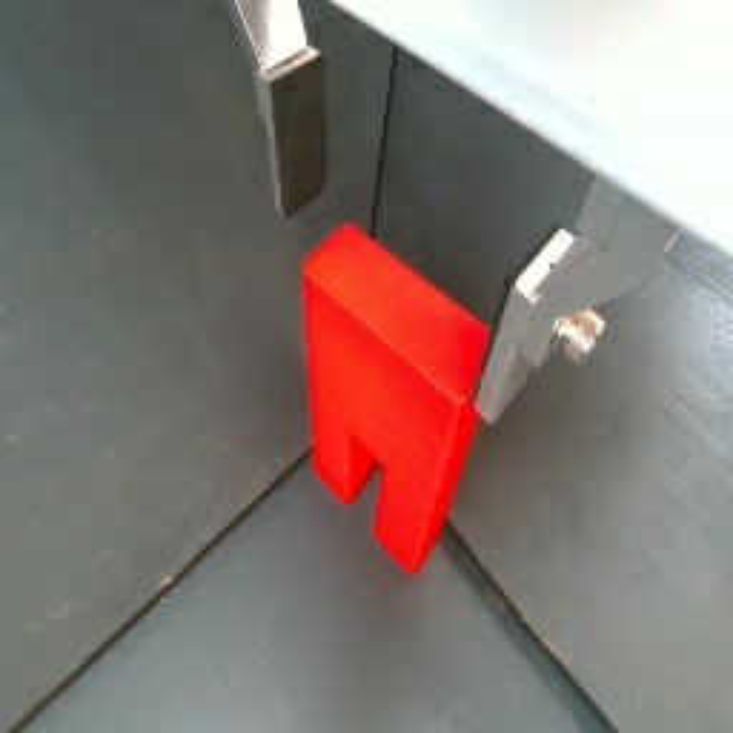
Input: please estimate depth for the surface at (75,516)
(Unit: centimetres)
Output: Close to 16.8 cm.
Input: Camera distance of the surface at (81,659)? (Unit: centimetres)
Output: Maybe 17.2 cm.
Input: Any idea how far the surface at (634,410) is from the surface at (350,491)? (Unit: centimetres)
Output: That's roughly 12.0 cm.
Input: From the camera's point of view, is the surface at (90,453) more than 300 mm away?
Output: no
